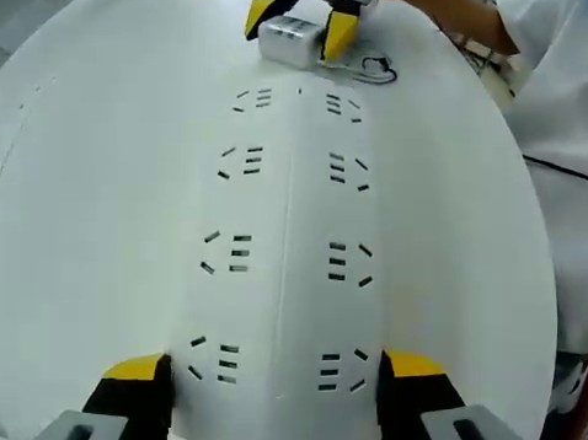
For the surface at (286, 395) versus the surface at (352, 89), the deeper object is the surface at (352, 89).
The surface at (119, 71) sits nineteen centimetres from the camera.
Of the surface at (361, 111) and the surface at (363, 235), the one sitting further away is the surface at (361, 111).
